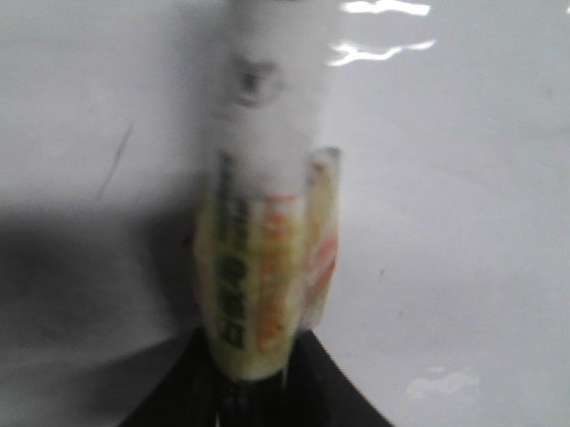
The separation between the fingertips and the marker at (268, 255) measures 4.7 centimetres.
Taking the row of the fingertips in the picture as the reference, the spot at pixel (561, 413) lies below it.
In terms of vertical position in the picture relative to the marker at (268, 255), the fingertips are further down.
